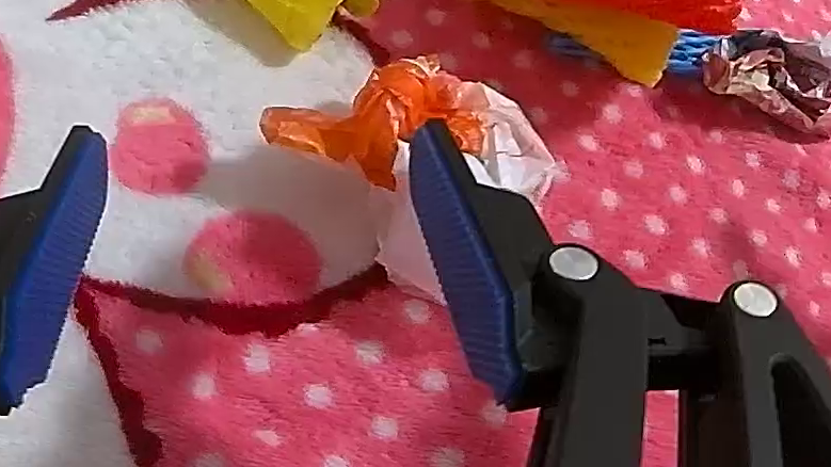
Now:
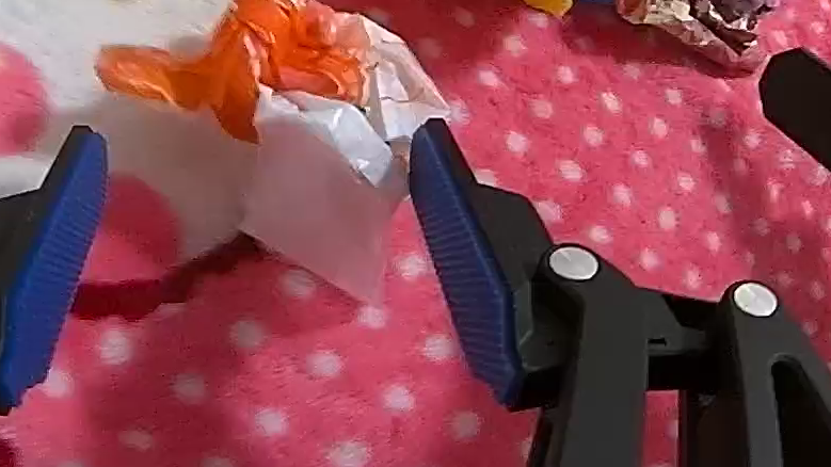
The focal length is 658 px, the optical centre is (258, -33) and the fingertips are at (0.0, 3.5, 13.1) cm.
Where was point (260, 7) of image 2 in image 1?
[399, 77]
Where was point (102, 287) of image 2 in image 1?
[250, 307]
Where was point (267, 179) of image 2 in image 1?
[399, 220]
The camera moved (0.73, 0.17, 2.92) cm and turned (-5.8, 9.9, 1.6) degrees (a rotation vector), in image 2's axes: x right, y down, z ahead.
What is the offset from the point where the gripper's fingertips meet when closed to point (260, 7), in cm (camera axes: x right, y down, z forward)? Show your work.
Match in image 1: (399, 77)
Lens distortion: too large to triangulate
Depth by eye ≈ 13.3 cm
Right of the camera = (x - centre x) × depth / focal length = (260 - 258) × 13.3 / 658 = 0.0 cm
Down from the camera = (y - centre y) × depth / focal length = (7 - (-33)) × 13.3 / 658 = 0.8 cm
From the fingertips = (right, down, depth) - fingertips = (0.0, 0.8, 13.3) - (0.0, 3.5, 13.1) = (0.0, -2.7, 0.2) cm
Is that point where the fingertips would close? no
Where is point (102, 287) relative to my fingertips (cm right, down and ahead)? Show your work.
Match in image 1: (250, 307)
Lens distortion: large, but it mostly cancels out here
Corrected for the turn = (250, 307) rotated by (5.8, -9.9, -1.6) degrees = (146, 233)
Shift in y = 233 - 287 = -54 px
Pixels from centre = 233 - (-33) = 266 px
Depth = (focal length × move down - pixels from centre × move ahead) / shift = (658 × 0.17 - 266 × 2.92) / (-54) = (111.86 - 776.72) / (-54) = -664.86 / (-54) = 12.3 cm
Right of the camera ≈ -3.2 cm
Down from the camera ≈ 6.7 cm
From the fingertips = (right, down, depth) - fingertips = (-3.2, 6.7, 12.3) - (0.0, 3.5, 13.1) = (-3.2, 3.2, -0.8) cm
Is that point where the fingertips would close? no
